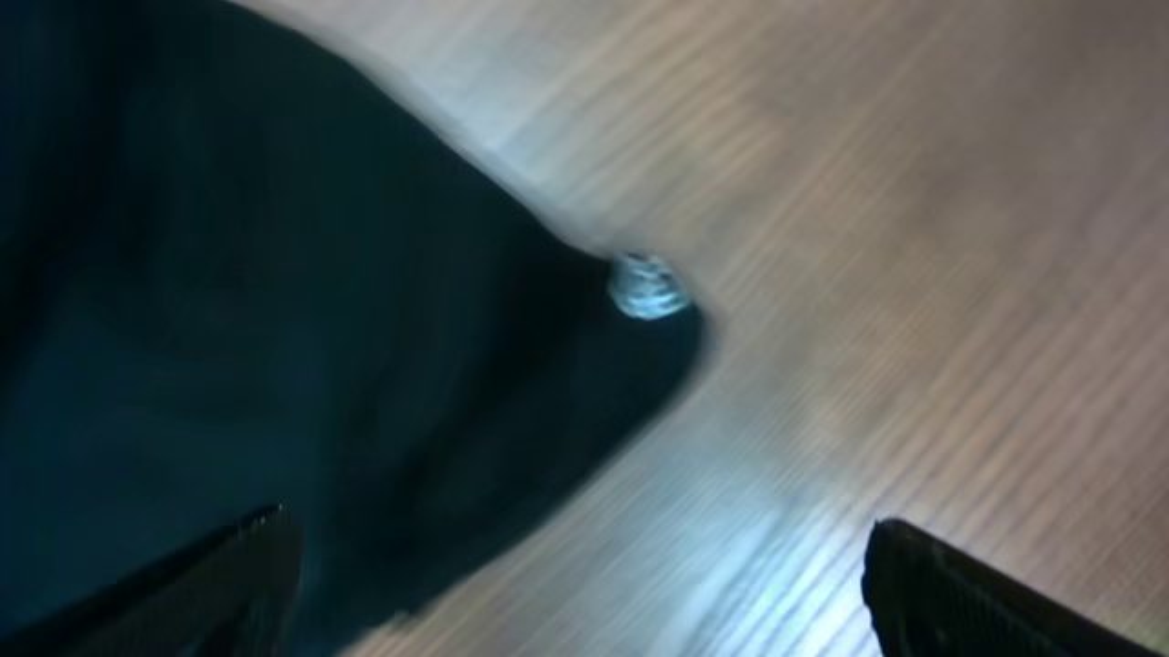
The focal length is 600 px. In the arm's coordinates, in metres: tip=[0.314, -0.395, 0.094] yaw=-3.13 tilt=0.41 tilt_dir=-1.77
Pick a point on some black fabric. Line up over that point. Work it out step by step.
Black fabric: at (311, 334)
Spot straight below the gripper: (555, 418)
Gap right in the picture ~ -0.076 m
Gap up in the picture ~ 0.027 m
Picture right, in the arm's axes = (cos(yaw), sin(yaw)) = (cos(-3.13), sin(-3.13)) = (-1.000, -0.012)
Picture up, in the arm's axes = (-sin(yaw), cos(yaw)) = (0.012, -1.000)
Move = gap right * picture right + gap up * picture up = -0.076 * (-1.000, -0.012) + 0.027 * (0.012, -1.000) = (0.076, -0.026) m
Target = tip + move = (0.314, -0.395) + (0.076, -0.026) = (0.390, -0.421) m
Distance to move = sqrt(0.076**2 + (-0.026)**2) = 0.080 m
Lined up to begin with (within 0.02 m)? 0.080 >= 0.02, so no
